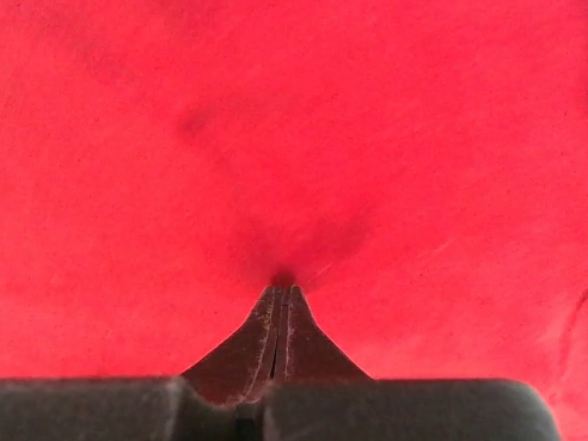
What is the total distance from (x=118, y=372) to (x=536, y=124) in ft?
0.545

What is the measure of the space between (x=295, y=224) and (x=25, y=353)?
0.117 m

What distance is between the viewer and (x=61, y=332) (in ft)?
0.547

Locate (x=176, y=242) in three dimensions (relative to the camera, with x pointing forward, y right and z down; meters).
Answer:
(0.142, -0.036, 0.007)

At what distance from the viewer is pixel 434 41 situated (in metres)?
0.109

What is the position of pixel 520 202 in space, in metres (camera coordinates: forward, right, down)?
(0.135, 0.066, -0.005)

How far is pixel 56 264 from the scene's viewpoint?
0.147 m

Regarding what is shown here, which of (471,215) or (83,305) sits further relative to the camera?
(83,305)

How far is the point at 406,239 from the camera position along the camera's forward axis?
142mm

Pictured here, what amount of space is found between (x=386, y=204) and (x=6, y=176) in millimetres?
105

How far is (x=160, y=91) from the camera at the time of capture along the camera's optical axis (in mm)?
115

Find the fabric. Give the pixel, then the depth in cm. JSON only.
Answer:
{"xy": [276, 102], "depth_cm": 11.7}

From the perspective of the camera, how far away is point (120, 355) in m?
0.174

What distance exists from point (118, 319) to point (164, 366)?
0.029m

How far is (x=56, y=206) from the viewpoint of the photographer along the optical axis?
0.134 m

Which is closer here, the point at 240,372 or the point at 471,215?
the point at 240,372

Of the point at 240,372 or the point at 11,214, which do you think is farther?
the point at 11,214

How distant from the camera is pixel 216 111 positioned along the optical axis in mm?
118
